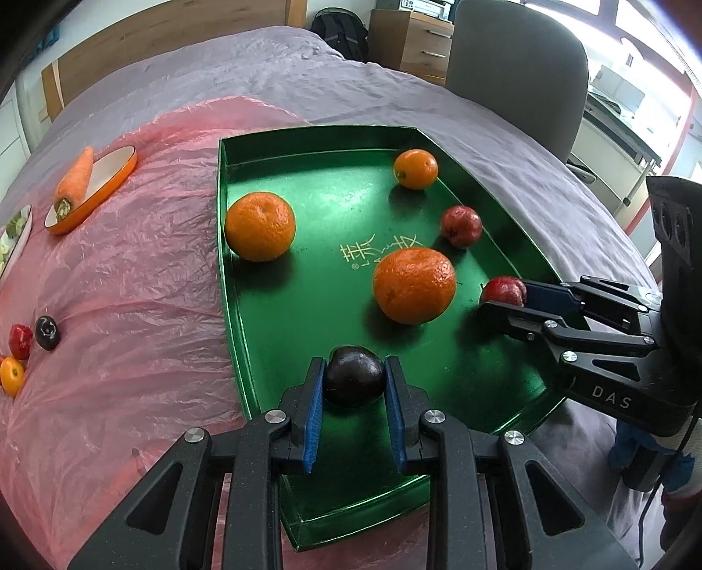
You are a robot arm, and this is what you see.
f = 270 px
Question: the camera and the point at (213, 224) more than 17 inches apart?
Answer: No.

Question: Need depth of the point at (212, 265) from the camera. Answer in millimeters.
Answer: 159 millimeters.

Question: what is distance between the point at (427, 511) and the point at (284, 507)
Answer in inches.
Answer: 2.6 inches.

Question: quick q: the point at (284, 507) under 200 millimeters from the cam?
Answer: Yes.

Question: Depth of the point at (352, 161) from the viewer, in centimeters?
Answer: 25.0 centimeters.

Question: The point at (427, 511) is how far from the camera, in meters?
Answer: 0.095 meters.

